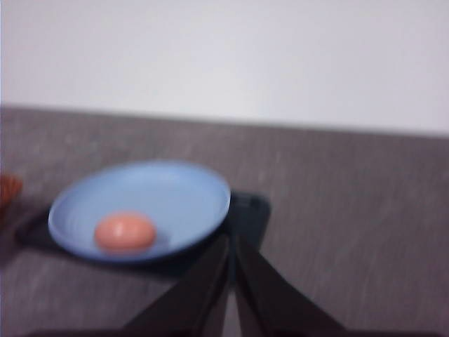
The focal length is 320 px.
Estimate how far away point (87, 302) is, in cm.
27.6
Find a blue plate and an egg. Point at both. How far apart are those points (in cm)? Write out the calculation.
Blue plate: at (184, 196), depth: about 41.3 cm
Egg: at (122, 232), depth: about 29.6 cm
Gap in the image plane: about 4.6 cm
Depth gap = 41.3 - 29.6 = 11.7 cm
Total distance = sqrt(gap in the image plane^2 + depth gap^2) = sqrt(4.6^2 + 11.7^2) = 12.6 cm
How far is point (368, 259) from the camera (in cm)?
32.6
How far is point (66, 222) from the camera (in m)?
0.35
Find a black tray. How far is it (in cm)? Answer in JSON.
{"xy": [248, 214], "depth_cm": 39.1}
